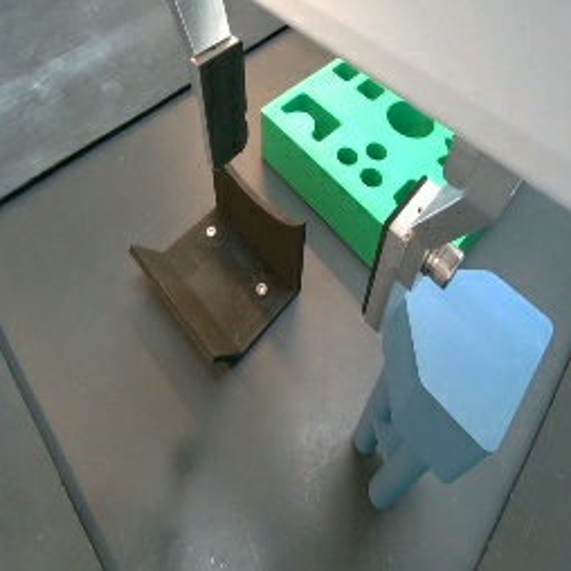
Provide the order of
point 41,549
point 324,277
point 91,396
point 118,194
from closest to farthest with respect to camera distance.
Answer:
point 41,549
point 91,396
point 324,277
point 118,194

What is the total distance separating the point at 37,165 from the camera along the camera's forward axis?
392 mm

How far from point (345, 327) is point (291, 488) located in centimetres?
11.9

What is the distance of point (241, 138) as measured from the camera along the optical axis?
0.162m

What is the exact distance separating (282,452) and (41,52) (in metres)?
0.428

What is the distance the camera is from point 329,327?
0.327m

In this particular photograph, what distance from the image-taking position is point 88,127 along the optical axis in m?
0.419

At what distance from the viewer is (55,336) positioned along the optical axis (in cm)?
31.3

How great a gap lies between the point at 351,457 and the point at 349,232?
0.165 m

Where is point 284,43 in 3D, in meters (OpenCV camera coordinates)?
(-0.002, -0.285, 0.548)

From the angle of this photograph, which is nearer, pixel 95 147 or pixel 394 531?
pixel 394 531

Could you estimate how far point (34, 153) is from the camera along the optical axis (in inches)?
15.40

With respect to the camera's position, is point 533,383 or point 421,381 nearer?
point 421,381

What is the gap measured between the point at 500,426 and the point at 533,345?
3.6cm

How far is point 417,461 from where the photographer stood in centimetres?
19.0

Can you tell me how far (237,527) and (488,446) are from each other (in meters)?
0.184

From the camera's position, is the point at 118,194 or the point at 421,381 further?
the point at 118,194

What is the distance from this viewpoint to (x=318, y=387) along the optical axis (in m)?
0.301

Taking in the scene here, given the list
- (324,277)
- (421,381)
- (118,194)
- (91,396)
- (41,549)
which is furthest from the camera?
(118,194)

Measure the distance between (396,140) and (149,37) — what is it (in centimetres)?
33.5

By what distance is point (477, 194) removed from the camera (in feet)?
0.288

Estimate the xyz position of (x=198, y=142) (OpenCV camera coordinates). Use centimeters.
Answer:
(-10.9, -13.4, 43.7)

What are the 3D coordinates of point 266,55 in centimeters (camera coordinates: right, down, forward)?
(-2.9, -26.4, 53.2)
